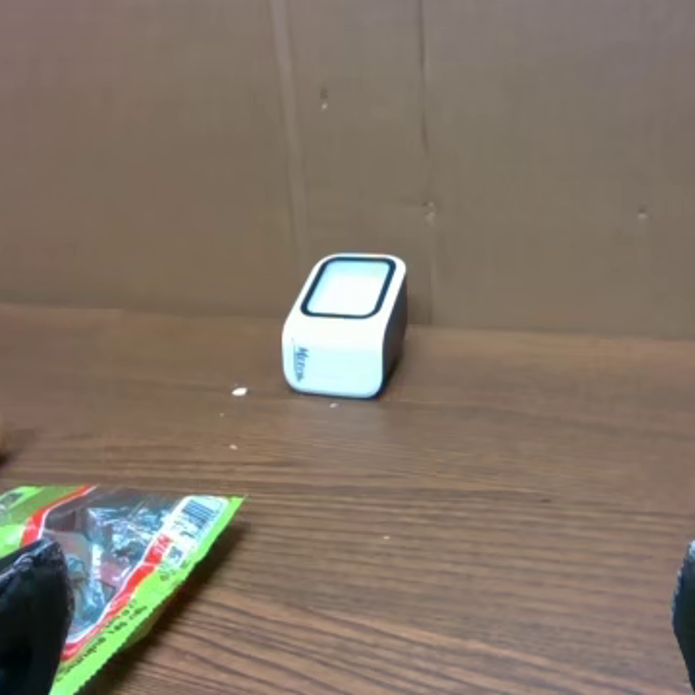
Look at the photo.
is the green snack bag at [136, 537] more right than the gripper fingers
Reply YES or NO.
NO
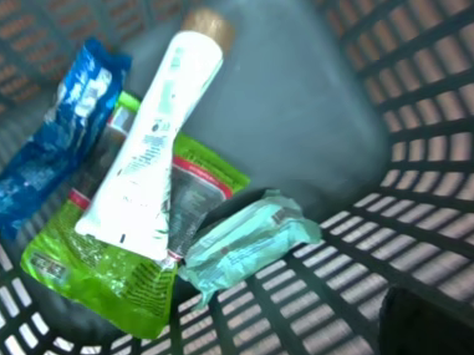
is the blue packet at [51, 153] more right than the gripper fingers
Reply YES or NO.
NO
